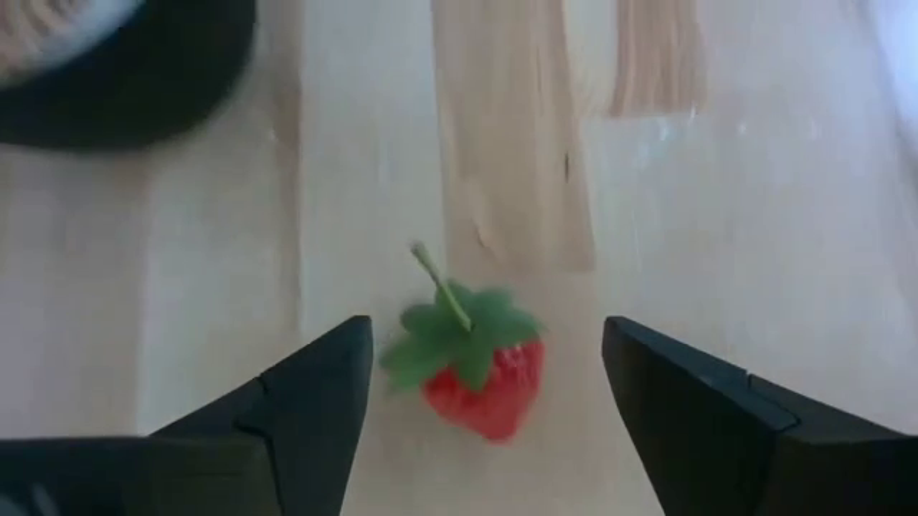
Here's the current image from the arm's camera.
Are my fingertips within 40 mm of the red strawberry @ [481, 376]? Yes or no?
Yes
